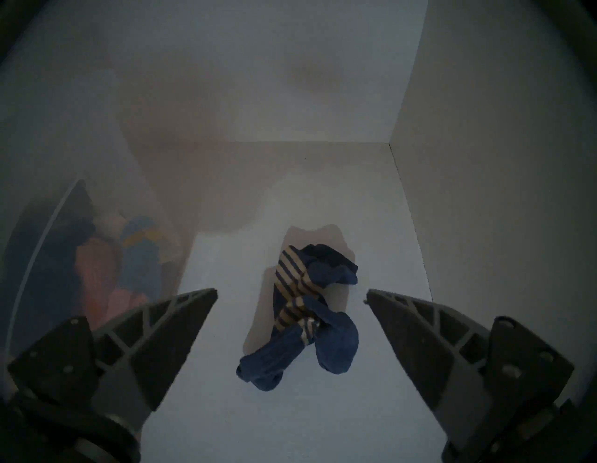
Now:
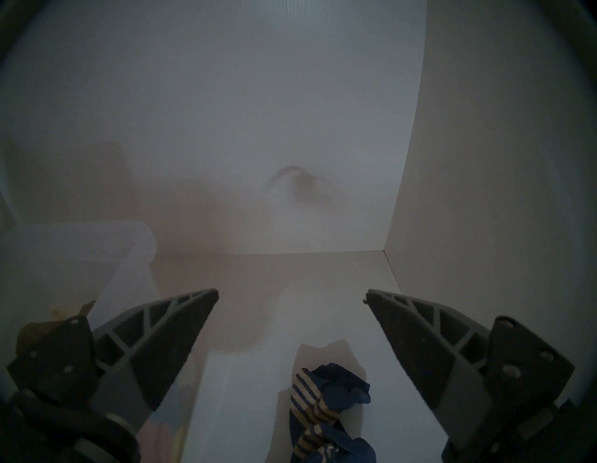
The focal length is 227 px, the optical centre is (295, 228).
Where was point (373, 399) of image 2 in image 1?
[360, 281]
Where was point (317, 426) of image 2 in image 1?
[299, 298]
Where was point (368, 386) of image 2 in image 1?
[356, 267]
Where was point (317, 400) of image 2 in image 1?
[302, 274]
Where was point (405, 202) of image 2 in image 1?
[417, 81]
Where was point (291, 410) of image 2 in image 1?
[275, 284]
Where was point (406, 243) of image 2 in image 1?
[414, 128]
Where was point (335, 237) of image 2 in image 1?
[336, 123]
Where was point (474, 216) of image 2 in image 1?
[489, 79]
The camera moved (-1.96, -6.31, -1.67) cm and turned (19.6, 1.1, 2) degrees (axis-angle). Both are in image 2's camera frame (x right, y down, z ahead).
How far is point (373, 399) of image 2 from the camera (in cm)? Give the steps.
Same point in image 1: (360, 281)
Lens distortion: too large to triangulate
Estimated depth ≈ 25.9 cm
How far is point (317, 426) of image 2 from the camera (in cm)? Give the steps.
Same point in image 1: (299, 298)
Lens distortion: too large to triangulate
Estimated depth ≈ 20.9 cm
